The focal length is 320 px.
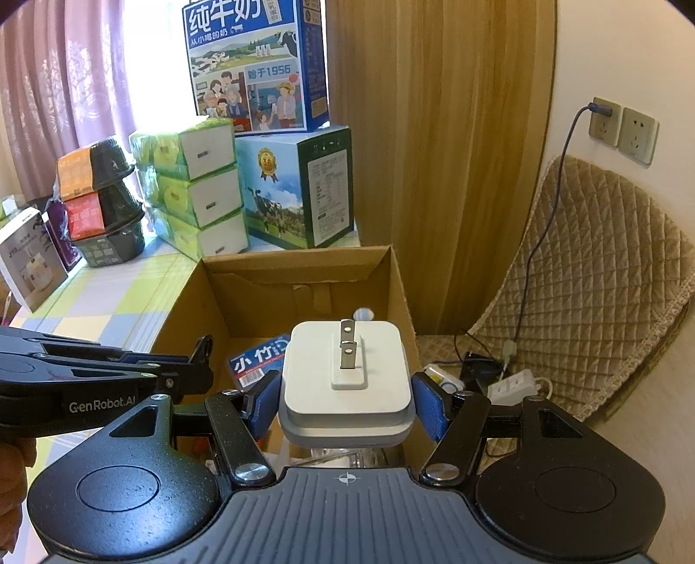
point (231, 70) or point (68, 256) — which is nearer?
point (231, 70)

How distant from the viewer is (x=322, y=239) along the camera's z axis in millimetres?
557

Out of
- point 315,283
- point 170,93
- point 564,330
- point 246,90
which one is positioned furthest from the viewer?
point 170,93

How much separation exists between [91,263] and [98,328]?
0.233m

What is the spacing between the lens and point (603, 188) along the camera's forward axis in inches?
16.42

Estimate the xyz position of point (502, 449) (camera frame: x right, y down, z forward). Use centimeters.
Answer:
(33.5, 31.9, 58.3)

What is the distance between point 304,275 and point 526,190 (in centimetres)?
64.8

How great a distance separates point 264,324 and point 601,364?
0.549m

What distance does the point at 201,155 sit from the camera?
42.2 cm

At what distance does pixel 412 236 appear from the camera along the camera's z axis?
749 millimetres

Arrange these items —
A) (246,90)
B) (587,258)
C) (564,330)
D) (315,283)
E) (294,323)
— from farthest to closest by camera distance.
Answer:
(564,330), (587,258), (246,90), (294,323), (315,283)

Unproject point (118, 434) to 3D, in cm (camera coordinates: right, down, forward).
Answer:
(-5.7, 3.4, 6.2)

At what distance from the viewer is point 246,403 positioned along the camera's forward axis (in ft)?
0.327

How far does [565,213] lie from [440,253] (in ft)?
1.102

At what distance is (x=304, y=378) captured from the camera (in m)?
0.127

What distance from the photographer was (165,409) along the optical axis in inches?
3.03

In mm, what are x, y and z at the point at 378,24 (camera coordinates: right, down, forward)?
(60, -505, 435)

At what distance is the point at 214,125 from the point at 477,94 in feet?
1.678

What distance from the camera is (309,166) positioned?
18.04 inches

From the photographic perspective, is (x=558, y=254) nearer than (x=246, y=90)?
No

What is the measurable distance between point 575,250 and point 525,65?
0.414 metres

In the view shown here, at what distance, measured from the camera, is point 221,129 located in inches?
16.85

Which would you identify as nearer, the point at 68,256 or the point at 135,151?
the point at 135,151
